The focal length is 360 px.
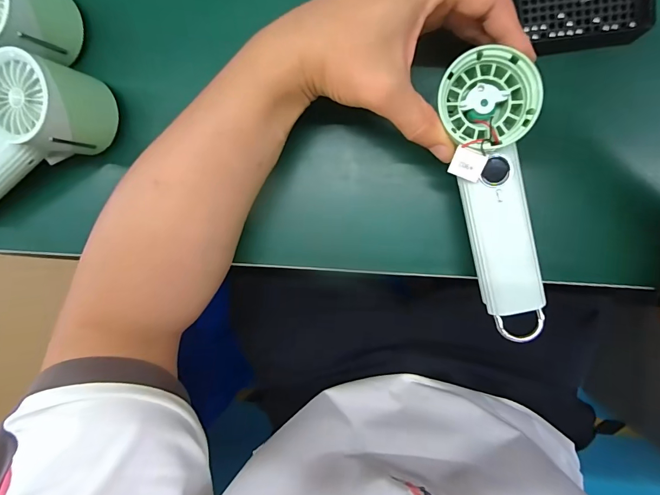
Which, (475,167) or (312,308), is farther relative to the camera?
(312,308)

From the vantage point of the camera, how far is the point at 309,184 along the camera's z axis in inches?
11.61

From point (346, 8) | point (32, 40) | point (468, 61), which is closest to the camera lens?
point (346, 8)

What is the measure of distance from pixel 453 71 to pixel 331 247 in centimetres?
15.9

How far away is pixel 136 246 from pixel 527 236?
26.6 cm

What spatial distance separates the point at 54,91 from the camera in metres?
0.248

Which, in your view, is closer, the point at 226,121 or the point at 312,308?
the point at 226,121

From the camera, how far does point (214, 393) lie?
0.491 meters

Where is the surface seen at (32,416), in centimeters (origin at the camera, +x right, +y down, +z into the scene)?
(-17.7, 10.0, 21.6)

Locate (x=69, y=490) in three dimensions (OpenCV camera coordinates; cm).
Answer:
(-14.0, 13.0, 19.5)

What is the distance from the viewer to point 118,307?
0.255m

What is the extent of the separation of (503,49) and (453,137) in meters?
0.060

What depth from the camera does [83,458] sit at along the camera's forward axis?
20.4 centimetres

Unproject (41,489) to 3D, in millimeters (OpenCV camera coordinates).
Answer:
(-153, 129, 193)

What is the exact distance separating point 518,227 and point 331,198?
0.142 m

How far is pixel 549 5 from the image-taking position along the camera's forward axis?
25.8 cm

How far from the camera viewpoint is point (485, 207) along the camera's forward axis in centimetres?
24.8

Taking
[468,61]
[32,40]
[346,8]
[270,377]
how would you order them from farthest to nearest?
[270,377]
[32,40]
[468,61]
[346,8]

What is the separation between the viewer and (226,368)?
1.659 feet

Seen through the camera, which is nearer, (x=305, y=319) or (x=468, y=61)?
(x=468, y=61)

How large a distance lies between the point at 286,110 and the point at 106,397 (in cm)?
21.3

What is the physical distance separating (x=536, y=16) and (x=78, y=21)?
1.162ft

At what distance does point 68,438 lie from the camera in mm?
207
